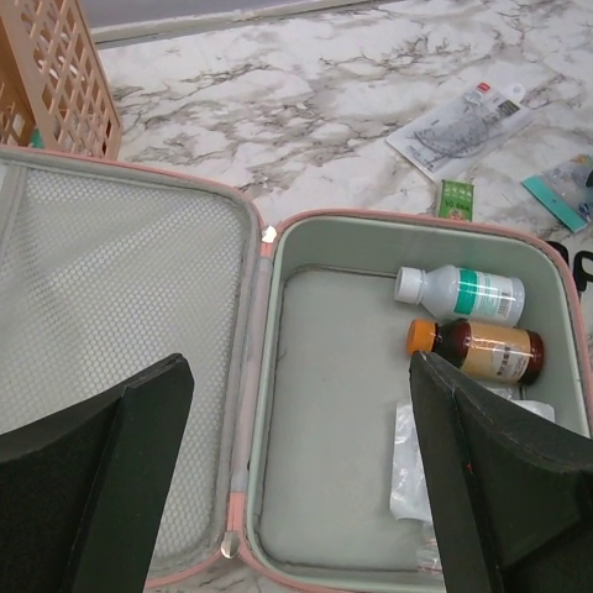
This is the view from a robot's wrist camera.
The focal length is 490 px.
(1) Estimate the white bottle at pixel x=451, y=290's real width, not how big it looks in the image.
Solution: 39 mm
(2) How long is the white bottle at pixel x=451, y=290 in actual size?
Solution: 102 mm
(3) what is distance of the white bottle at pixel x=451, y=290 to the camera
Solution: 384 mm
